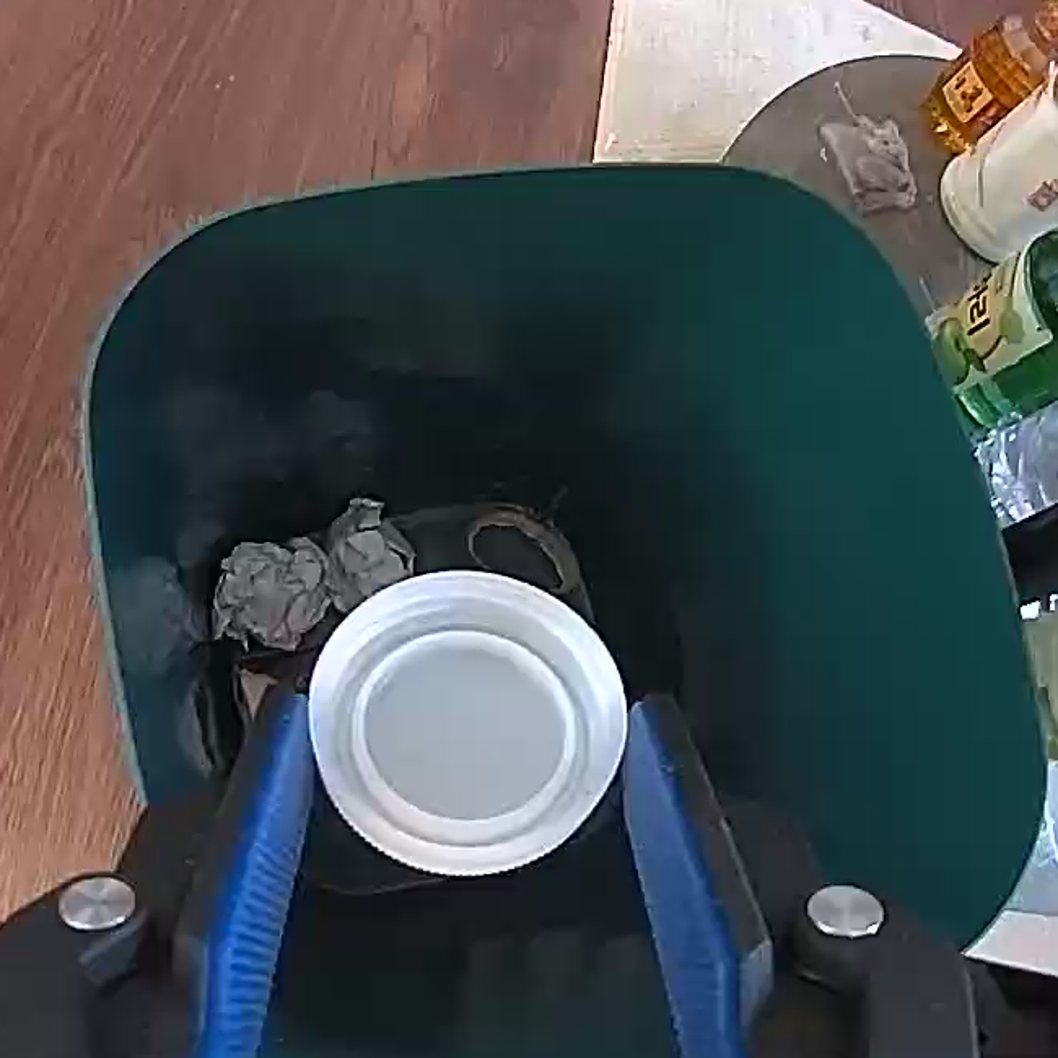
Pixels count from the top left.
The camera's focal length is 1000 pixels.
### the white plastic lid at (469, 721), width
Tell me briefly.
The white plastic lid at (469, 721): about 0.040 m.

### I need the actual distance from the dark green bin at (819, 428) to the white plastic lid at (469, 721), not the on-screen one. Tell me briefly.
Estimated: 0.214 m.

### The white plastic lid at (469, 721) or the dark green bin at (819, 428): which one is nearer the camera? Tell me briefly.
I'd say the white plastic lid.

